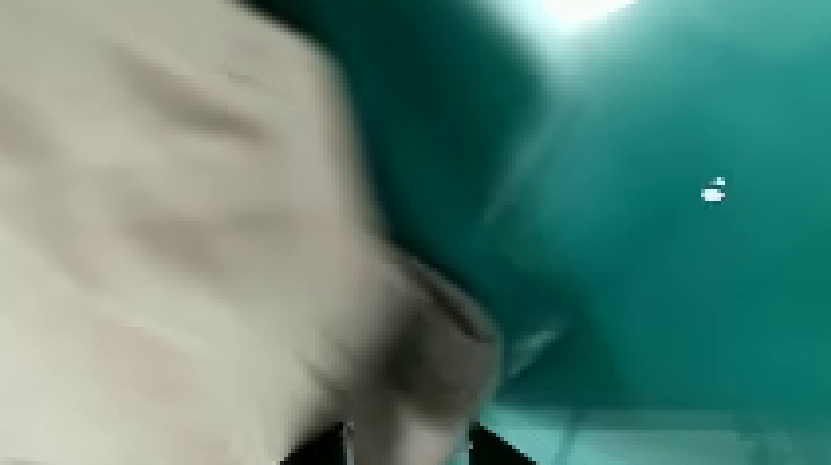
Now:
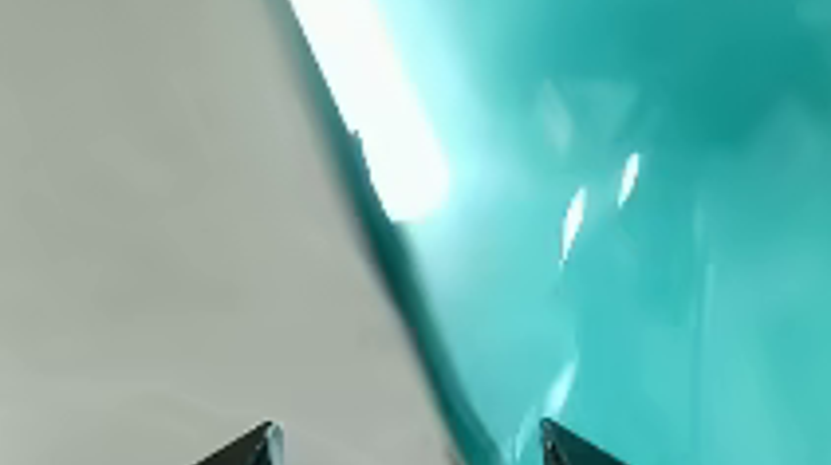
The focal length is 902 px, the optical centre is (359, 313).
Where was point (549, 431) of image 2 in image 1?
on the gripper
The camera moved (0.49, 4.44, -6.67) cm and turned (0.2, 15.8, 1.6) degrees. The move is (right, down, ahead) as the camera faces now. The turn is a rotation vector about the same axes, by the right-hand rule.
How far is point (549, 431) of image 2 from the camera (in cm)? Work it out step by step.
Same point in image 1: it moves with the camera, so can't triangulate
Estimated depth ≈ 16.0 cm
